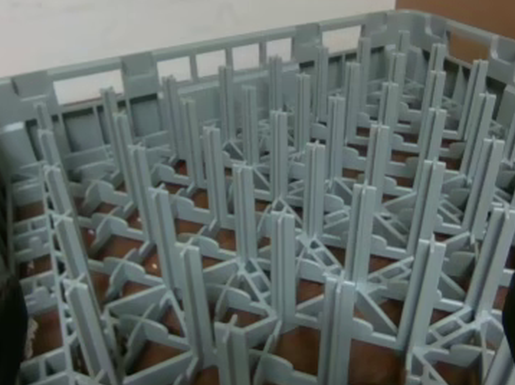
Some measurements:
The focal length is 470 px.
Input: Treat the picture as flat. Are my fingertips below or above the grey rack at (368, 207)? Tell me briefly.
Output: In the picture, the fingertips are below the grey rack at (368, 207).
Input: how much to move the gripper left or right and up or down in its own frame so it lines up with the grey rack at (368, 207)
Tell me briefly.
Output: Shift 6cm right and 8cm down.
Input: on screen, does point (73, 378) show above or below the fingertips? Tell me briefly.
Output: In the image, point (73, 378) is below the fingertips.
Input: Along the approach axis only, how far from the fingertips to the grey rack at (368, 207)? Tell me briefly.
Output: 16cm more.
